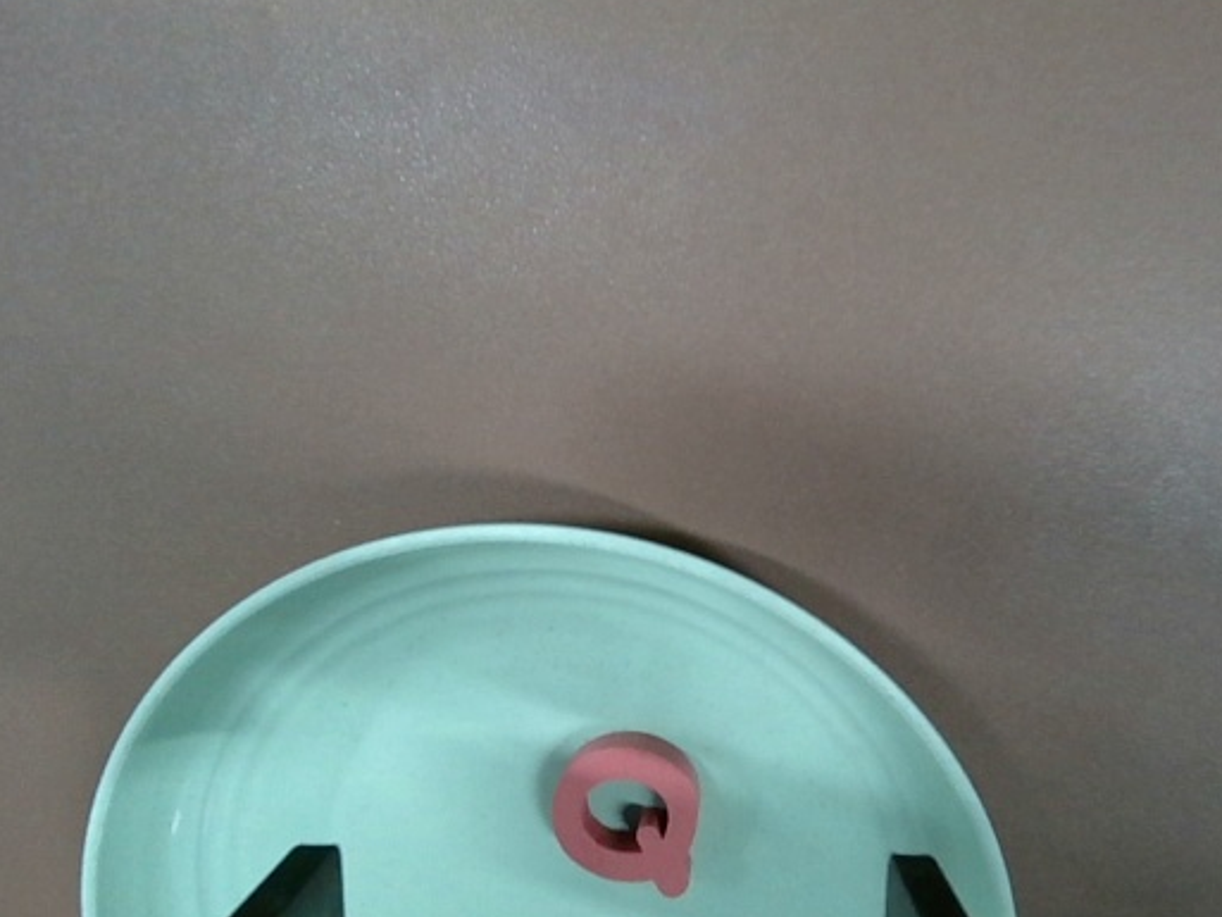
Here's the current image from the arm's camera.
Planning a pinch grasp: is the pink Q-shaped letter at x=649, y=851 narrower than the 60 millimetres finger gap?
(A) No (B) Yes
B
